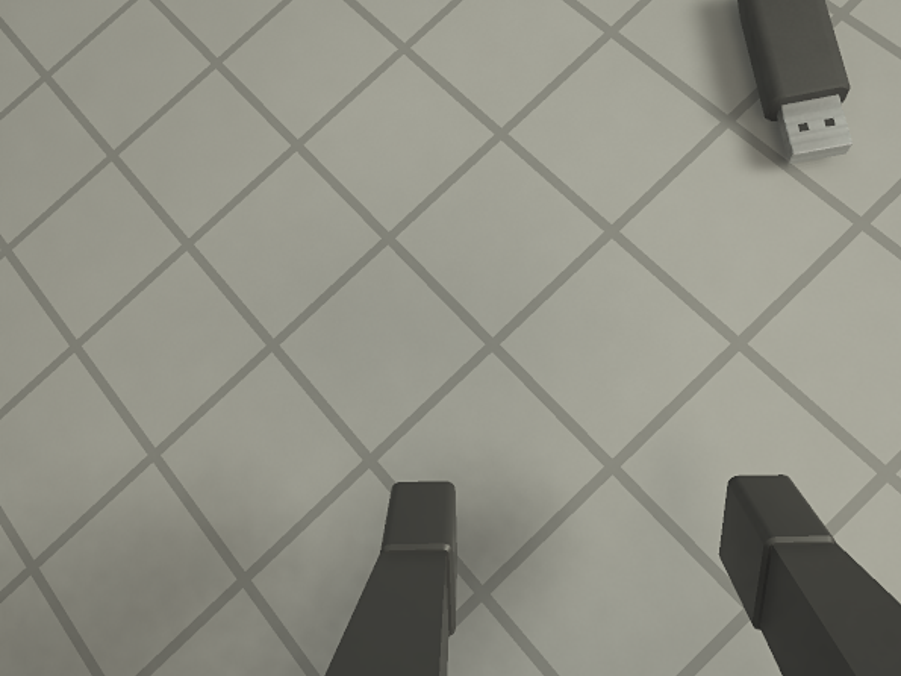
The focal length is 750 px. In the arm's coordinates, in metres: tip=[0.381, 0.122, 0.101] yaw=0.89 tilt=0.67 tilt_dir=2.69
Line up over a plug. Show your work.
Plug: pixel (795, 61)
Going straight down, the gripper lands at: (598, 527)
Offset right in the image ≈ 0.048 m
Offset up in the image ≈ 0.093 m
Image right, in the arm's axes = (cos(yaw), sin(yaw)) = (cos(0.89), sin(0.89)) = (0.629, 0.777)
Image up, in the arm's axes = (-sin(yaw), cos(yaw)) = (-0.777, 0.629)
Move = offset right × image right + offset up × image up = 0.048 × (0.629, 0.777) + 0.093 × (-0.777, 0.629) = (-0.042, 0.096) m
Target = tip + move = (0.381, 0.122) + (-0.042, 0.096) = (0.339, 0.218) m
Distance to move = √((-0.042)² + 0.096²) = 0.105 m
Lined up before the move (within 0.02 m)? 0.105 ≥ 0.02, so no
